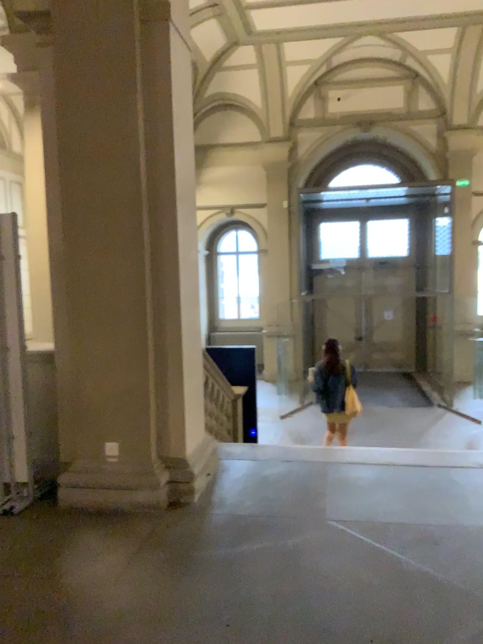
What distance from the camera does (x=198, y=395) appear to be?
3900mm

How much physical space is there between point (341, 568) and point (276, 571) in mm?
325

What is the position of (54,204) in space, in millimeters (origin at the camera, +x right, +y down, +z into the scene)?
(-1256, -789, 3726)

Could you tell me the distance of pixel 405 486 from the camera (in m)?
3.86

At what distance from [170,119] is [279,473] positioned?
2622mm

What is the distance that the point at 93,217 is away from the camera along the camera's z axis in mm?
3550

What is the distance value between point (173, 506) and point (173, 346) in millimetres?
1040

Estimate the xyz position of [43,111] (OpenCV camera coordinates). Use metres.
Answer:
(-1.32, -1.41, 3.73)

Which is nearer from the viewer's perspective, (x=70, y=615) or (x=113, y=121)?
(x=70, y=615)

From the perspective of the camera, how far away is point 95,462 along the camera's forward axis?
12.1ft

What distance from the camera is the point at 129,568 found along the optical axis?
2840 mm

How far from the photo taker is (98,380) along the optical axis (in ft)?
12.0

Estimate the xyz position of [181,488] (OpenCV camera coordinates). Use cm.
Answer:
(-40, 110, 366)

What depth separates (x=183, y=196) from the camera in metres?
3.64

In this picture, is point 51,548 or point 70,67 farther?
point 70,67

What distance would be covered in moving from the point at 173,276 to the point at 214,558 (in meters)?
1.73

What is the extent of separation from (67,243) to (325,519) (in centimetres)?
241

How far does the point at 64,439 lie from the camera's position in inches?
150

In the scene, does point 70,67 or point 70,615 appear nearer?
point 70,615

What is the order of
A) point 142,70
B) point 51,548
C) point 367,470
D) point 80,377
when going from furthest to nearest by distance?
point 367,470
point 80,377
point 142,70
point 51,548

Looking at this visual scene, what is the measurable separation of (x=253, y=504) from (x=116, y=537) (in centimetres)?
90

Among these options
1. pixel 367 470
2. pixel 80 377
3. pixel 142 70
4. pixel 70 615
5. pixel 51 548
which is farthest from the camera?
pixel 367 470

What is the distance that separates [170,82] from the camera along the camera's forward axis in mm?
3569
